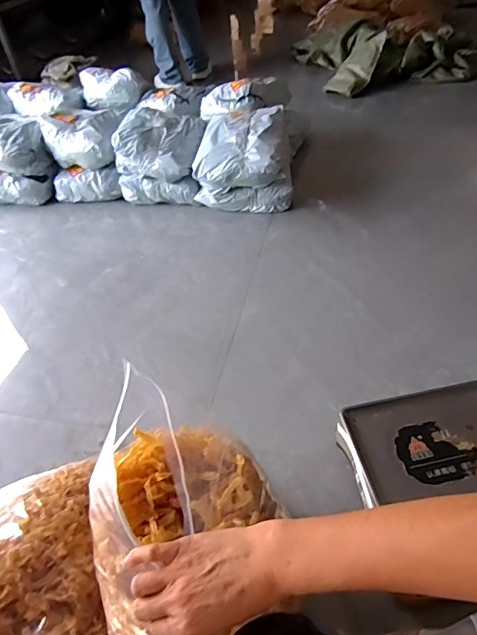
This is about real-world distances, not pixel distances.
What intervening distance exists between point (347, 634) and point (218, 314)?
0.786 meters

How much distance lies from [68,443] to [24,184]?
1.130 m

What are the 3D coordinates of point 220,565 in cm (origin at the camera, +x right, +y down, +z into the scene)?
(-1.5, 20.1, 35.6)

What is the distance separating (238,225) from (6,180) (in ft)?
2.917

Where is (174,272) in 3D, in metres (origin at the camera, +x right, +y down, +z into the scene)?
(-0.204, -0.142, 1.427)

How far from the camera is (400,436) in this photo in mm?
832

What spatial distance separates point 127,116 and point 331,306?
1071 mm

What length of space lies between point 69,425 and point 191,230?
2.814ft

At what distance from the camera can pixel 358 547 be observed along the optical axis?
30.9 cm

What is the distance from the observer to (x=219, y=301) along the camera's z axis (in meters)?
1.287

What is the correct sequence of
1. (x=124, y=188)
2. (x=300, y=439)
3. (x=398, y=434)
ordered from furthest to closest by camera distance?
1. (x=124, y=188)
2. (x=300, y=439)
3. (x=398, y=434)

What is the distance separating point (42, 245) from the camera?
1.675 meters

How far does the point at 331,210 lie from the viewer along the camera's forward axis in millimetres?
1647

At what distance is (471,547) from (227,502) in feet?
0.996

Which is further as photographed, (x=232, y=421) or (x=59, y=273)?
(x=59, y=273)

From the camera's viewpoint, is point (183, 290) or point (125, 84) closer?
point (183, 290)

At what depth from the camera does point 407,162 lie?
1.776 m

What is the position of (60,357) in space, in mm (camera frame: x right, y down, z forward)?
(-477, 108, 1203)

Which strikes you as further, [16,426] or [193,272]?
[193,272]

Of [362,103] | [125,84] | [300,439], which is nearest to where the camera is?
[300,439]

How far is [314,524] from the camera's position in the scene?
33.5 centimetres

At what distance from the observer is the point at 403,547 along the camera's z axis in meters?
0.293

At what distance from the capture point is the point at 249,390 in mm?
1064
